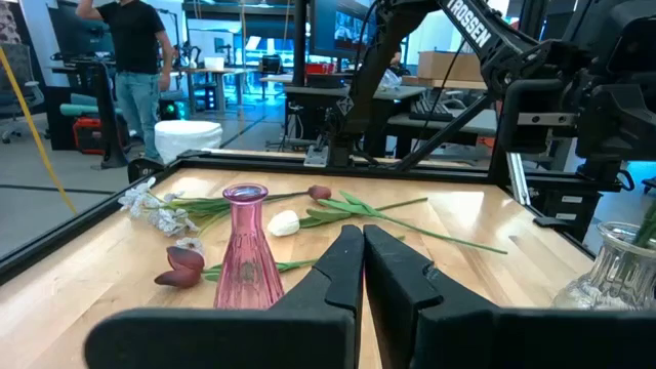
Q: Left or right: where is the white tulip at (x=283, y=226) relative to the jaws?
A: Left!
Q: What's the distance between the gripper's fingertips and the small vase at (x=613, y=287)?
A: Approximately 248 mm.
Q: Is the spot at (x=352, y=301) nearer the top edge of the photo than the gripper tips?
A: No.
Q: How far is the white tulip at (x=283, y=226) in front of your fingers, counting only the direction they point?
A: It's 333 mm.
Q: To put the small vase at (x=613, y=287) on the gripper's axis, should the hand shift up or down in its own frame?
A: Move the gripper down.
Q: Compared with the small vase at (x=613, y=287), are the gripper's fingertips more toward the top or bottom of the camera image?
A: The gripper's fingertips are nearer the top of the camera image than the small vase at (x=613, y=287).
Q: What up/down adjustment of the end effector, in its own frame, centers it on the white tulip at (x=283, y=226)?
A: Shift 157 mm down.
